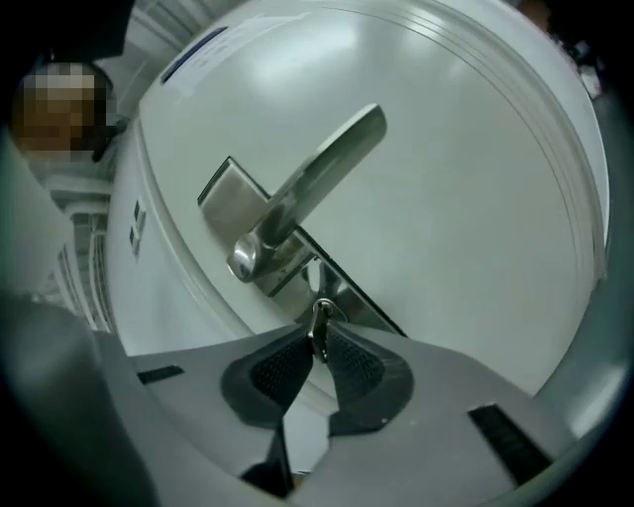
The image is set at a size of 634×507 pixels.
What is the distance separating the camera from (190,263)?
227mm

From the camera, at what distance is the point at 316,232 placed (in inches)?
5.54

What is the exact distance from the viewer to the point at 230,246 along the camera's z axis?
0.512 feet

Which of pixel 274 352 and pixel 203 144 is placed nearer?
pixel 274 352

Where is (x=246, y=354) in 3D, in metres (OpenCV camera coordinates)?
(-0.033, 0.048, 0.057)

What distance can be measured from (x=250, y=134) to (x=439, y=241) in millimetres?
243

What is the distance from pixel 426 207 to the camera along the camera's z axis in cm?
12.4

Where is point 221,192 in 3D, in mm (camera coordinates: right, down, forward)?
(-113, -67, 152)

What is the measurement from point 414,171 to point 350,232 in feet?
0.29

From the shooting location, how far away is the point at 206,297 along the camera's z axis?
0.746 ft

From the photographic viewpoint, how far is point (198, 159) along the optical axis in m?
0.16

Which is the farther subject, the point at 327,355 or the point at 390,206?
the point at 390,206

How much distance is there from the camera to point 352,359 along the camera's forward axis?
77 mm

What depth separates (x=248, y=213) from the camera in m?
0.15

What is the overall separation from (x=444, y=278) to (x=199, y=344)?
0.50 metres

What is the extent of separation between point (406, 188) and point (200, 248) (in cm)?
24.7

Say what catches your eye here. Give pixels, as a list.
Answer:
- door handle (316, 184)
- key (318, 320)
- lock plate (349, 289)

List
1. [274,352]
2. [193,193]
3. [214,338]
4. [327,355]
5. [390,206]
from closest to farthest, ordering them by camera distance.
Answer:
[274,352] → [327,355] → [390,206] → [193,193] → [214,338]
